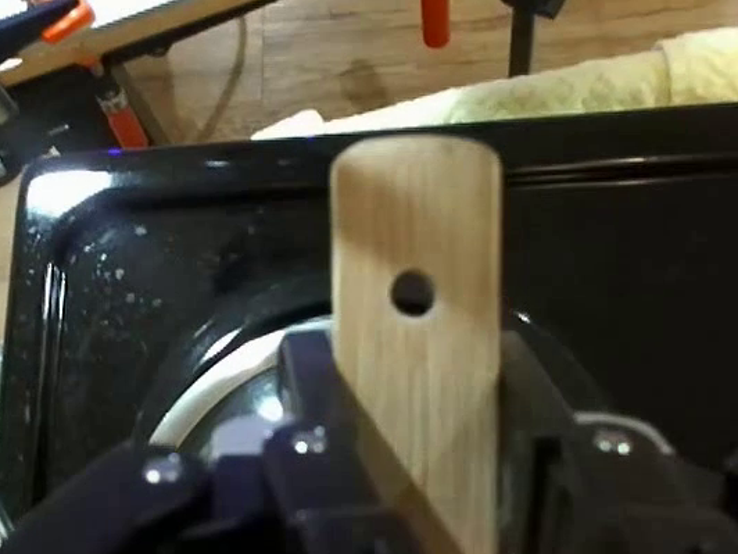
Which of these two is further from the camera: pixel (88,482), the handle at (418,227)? The handle at (418,227).
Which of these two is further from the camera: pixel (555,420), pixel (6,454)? Pixel (6,454).
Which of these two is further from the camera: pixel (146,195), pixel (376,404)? Pixel (146,195).
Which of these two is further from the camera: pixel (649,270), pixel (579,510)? Pixel (649,270).
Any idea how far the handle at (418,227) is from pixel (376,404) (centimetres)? About 2.8 centimetres.
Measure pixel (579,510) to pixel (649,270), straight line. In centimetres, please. About 27.1 centimetres.
